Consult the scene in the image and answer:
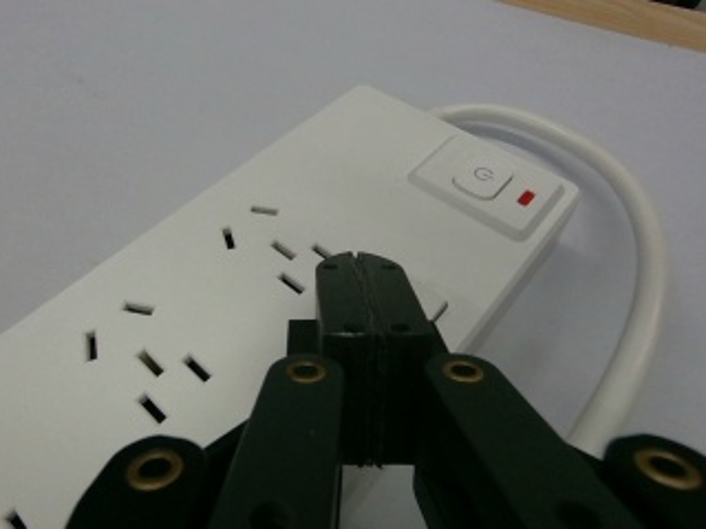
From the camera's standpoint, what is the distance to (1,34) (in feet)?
0.77

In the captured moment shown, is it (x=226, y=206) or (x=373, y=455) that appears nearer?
(x=373, y=455)

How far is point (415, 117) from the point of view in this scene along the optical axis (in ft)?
0.54

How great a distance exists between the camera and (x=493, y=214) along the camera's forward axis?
13.6cm

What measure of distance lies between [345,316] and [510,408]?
30mm

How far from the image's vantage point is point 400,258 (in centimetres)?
12.7

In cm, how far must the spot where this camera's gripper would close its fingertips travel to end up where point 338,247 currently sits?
2.1

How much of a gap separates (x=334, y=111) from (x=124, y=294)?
0.09m

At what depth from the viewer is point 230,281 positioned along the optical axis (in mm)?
120

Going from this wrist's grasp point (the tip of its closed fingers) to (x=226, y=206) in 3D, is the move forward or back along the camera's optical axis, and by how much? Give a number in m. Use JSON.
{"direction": "forward", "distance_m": 0.023}

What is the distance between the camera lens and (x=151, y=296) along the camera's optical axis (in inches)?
4.57

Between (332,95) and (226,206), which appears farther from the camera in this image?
(332,95)

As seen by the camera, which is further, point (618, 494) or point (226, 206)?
point (226, 206)

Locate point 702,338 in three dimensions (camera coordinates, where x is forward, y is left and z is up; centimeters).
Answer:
(14.7, -10.1, -2.2)

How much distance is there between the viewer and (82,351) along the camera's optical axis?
10.6cm

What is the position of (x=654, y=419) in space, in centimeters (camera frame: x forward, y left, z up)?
(13.1, -7.8, -4.1)

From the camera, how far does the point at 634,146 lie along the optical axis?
20.0 centimetres

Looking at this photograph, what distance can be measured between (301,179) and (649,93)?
0.570ft

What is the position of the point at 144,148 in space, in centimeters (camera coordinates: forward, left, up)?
(18.6, 8.4, 4.7)

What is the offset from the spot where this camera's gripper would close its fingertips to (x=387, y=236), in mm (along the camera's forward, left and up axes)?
(19, -10, 16)

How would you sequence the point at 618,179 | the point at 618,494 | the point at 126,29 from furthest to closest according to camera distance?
the point at 126,29 > the point at 618,179 > the point at 618,494

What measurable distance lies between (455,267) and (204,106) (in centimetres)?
13.8

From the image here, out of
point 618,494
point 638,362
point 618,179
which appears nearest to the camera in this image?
point 618,494

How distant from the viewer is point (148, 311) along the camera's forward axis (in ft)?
0.38

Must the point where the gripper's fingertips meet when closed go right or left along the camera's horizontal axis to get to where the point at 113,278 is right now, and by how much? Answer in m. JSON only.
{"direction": "left", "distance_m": 0.061}

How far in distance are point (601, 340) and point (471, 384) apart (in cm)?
9.3
